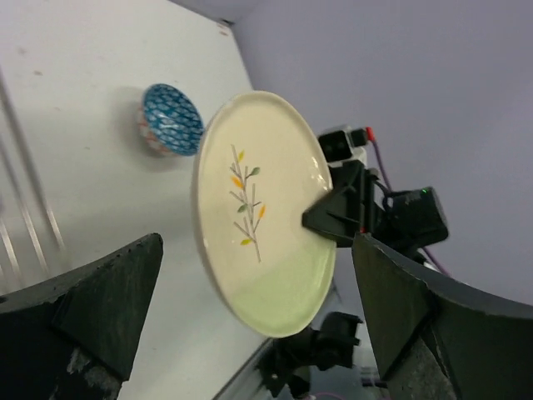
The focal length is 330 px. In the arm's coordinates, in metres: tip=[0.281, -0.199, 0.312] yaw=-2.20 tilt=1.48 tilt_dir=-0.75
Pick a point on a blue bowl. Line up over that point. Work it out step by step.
Blue bowl: at (171, 119)
Spot straight below the gripper: (4, 335)
Error right in the picture ≈ 0.094 m
Error up in the picture ≈ 0.347 m
Picture right, in the arm's axes = (cos(yaw), sin(yaw)) = (cos(-2.20), sin(-2.20)) = (-0.589, -0.808)
Picture up, in the arm's axes = (-sin(yaw), cos(yaw)) = (0.808, -0.589)
Move = error right × picture right + error up × picture up = 0.094 × (-0.589, -0.808) + 0.347 × (0.808, -0.589) = (0.225, -0.280) m
New position = tip + move = (0.281, -0.199) + (0.225, -0.280) = (0.506, -0.479) m
Distance to move = √(0.225² + (-0.280)²) = 0.359 m
Lined up before moving (within 0.02 m)? 0.359 ≥ 0.02, so no
